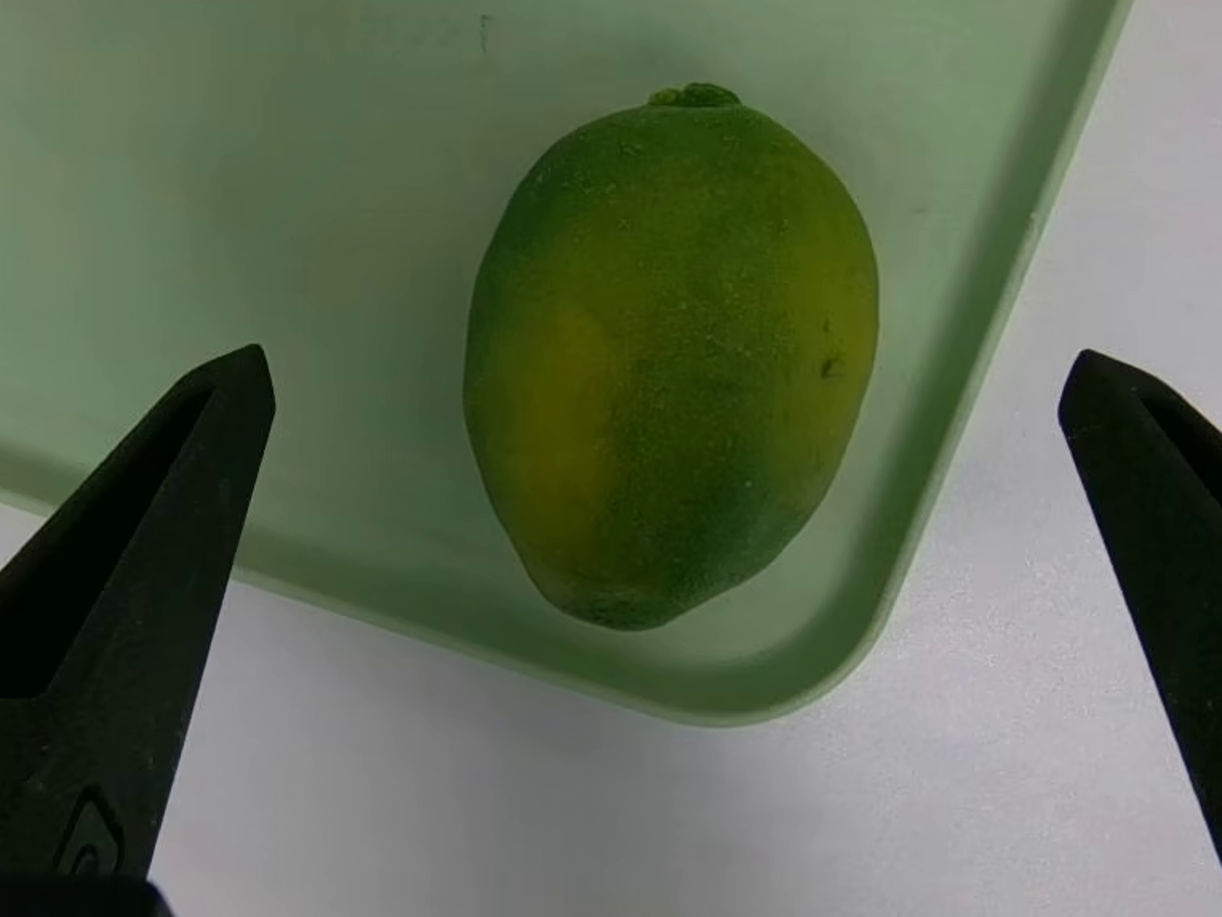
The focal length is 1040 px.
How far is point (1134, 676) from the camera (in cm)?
21.5
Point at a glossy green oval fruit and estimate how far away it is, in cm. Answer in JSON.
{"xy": [670, 359], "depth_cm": 13.9}
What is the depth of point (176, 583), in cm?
9.2
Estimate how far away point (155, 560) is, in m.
0.09
